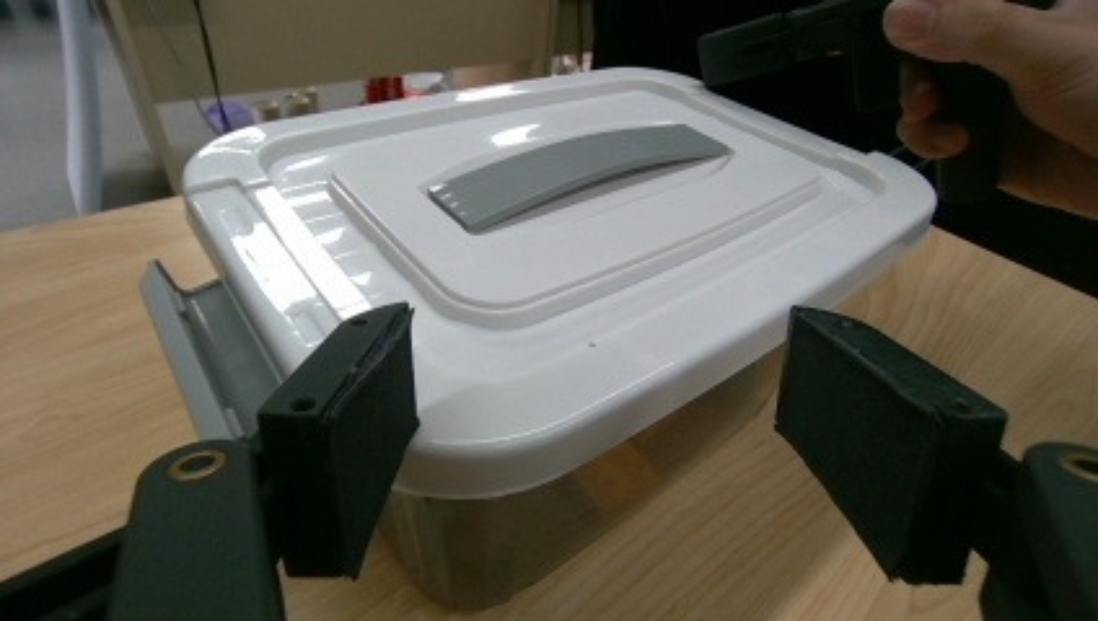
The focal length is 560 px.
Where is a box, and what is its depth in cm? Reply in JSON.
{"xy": [599, 221], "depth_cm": 18.1}
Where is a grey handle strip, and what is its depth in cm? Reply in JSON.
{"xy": [516, 185], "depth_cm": 18.5}
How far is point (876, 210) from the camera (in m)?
0.195
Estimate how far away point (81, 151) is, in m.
1.318
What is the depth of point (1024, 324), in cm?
38.3
